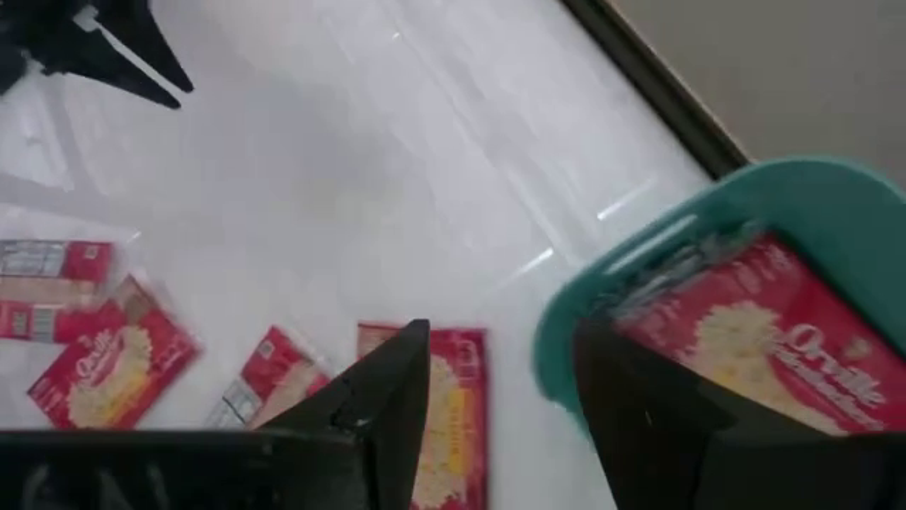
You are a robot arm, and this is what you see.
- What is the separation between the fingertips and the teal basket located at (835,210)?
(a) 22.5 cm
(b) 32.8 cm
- (a)
